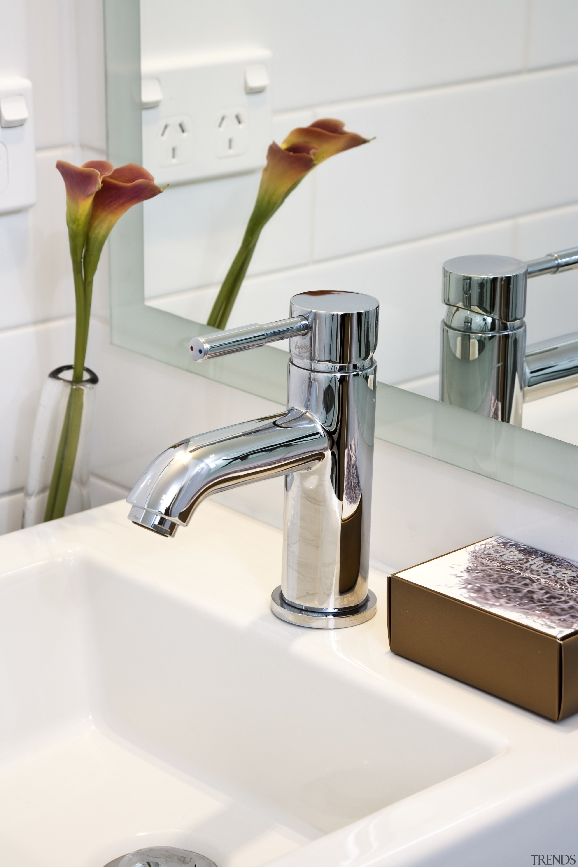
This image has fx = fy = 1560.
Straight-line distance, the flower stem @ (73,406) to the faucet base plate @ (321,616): 8.6 inches.
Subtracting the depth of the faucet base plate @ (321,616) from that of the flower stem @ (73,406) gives 4.9 inches.
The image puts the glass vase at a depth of 36.4 inches.
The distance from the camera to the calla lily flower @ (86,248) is 34.6 inches.
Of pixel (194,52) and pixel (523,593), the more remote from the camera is pixel (194,52).
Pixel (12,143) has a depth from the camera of 35.6 inches.
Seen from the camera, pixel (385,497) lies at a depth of 33.1 inches.
